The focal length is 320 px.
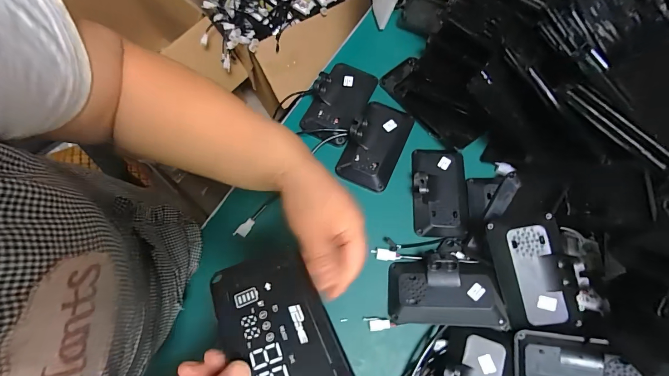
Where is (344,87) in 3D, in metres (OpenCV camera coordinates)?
(0.019, -0.185, 0.583)

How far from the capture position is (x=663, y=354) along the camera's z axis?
0.35 m

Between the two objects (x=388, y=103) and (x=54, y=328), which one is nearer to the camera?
(x=54, y=328)

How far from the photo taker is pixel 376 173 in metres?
0.53

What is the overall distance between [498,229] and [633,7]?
0.36 metres

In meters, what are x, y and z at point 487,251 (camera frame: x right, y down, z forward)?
(0.232, 0.096, 0.482)

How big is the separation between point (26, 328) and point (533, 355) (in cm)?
52.0

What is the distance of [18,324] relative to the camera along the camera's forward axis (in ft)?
0.64

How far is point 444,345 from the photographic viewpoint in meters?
0.45

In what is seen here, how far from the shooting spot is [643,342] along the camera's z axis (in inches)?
14.55

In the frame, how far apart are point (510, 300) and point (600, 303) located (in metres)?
0.13

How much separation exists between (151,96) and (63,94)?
7.0cm

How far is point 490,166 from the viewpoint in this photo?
55.7 centimetres

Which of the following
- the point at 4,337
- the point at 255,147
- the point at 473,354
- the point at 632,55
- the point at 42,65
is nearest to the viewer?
the point at 4,337

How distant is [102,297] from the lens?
0.26m

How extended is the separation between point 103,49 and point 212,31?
0.88 meters

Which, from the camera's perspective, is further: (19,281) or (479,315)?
(479,315)

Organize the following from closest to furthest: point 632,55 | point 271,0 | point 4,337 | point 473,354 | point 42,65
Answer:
point 4,337 → point 42,65 → point 473,354 → point 632,55 → point 271,0

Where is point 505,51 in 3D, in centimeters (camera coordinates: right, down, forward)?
(25.2, -20.2, 46.9)

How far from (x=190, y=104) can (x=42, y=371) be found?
22.2cm

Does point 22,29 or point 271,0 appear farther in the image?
point 271,0

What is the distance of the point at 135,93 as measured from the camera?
0.954ft

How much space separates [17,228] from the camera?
19.6cm
